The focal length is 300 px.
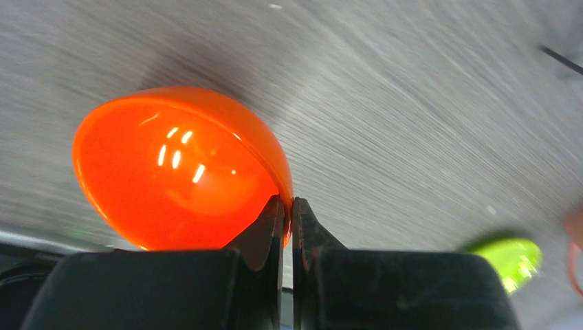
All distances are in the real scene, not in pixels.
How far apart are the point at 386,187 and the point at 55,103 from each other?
24.7 centimetres

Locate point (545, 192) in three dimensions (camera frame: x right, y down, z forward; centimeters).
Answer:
(28.7, 3.0, 33.1)

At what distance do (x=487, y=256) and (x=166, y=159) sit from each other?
0.380 m

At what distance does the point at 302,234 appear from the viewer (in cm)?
9.4

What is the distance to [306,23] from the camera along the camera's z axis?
17.4cm

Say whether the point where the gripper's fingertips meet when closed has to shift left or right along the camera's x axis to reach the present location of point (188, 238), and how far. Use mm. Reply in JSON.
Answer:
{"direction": "left", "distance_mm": 59}

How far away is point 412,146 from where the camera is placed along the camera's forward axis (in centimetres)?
24.7

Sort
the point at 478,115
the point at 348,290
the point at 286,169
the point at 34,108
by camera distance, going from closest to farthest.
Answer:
the point at 348,290, the point at 286,169, the point at 34,108, the point at 478,115

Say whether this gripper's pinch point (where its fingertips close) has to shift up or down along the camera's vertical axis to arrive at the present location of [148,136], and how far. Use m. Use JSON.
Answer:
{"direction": "up", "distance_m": 0.035}

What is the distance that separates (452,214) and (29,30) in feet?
1.195

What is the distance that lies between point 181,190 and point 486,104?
242 millimetres

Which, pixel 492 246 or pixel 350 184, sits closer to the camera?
pixel 350 184

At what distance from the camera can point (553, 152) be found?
29.4 cm

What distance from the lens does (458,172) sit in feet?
0.914

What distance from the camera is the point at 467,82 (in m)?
0.224

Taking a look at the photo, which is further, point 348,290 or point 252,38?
point 252,38

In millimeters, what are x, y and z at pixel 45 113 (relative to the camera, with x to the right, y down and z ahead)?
(-142, -30, 169)

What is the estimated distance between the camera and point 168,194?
18.0cm

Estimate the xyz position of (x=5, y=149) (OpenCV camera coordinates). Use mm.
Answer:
(-171, -10, 175)

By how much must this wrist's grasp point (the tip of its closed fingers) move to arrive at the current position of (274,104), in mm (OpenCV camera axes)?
(-8, -59, 49)

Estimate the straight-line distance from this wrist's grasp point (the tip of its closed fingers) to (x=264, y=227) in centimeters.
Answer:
5.1

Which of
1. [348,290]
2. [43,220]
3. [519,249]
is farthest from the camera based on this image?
[519,249]

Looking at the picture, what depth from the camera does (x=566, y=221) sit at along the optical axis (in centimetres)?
37.7

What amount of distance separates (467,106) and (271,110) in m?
0.159

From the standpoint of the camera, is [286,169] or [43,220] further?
[43,220]

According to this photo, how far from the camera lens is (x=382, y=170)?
25.4 centimetres

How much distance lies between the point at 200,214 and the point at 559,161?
35.9cm
